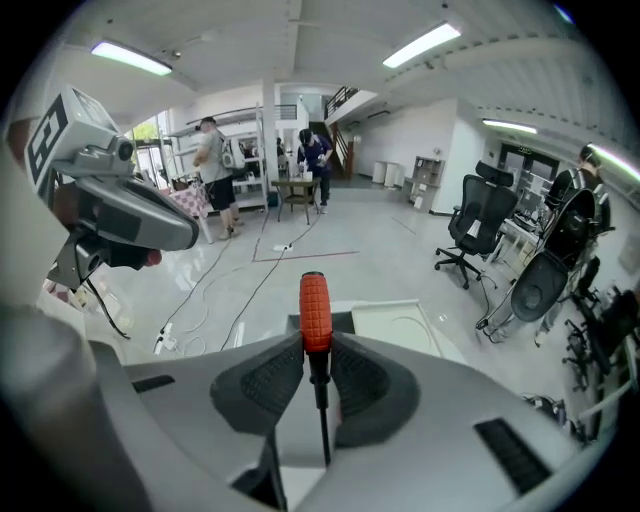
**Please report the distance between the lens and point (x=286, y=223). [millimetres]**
2272 mm

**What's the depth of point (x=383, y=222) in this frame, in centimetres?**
240.3 cm

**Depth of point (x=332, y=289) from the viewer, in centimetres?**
125.2 cm

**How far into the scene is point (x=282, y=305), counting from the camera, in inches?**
44.0 in

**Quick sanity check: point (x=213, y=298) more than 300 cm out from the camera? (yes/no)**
no

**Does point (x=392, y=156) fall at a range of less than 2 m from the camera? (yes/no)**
no

